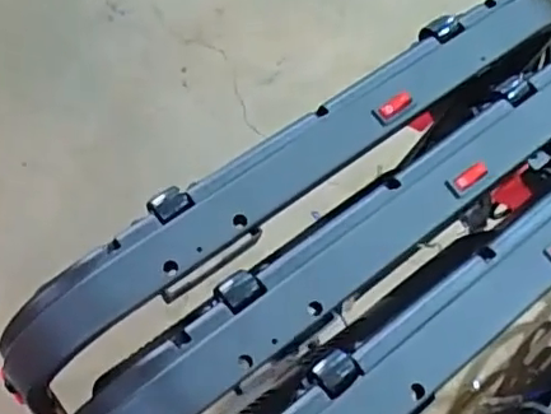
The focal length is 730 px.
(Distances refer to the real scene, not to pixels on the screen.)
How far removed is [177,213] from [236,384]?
0.105m

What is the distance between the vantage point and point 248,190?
1.433ft

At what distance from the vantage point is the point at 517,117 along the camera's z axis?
48.1cm

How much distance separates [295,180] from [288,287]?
74 mm

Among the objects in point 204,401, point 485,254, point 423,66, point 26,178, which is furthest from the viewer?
point 26,178

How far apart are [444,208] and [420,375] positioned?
106mm

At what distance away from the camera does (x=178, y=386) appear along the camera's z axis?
384 mm

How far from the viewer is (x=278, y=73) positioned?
1.795m

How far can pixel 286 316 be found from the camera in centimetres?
40.4

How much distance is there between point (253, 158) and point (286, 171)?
0.89 inches

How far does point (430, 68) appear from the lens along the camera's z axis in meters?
0.494

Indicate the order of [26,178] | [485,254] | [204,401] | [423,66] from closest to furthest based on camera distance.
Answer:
[204,401] < [485,254] < [423,66] < [26,178]

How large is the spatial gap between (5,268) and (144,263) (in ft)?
3.861

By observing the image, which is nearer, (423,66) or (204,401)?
(204,401)

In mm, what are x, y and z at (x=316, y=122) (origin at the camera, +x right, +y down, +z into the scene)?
(25, -53, 468)

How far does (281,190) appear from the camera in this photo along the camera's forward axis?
1.463 feet

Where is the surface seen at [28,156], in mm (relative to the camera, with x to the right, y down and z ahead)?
(-557, -115, 1606)

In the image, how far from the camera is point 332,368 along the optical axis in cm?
39.3

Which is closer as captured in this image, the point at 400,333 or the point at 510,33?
the point at 400,333

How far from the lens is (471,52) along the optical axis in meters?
0.505

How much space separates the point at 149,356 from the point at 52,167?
1.246m

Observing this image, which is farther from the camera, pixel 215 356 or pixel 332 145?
pixel 332 145

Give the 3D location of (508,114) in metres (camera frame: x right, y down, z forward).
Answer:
(0.147, -0.059, 0.483)
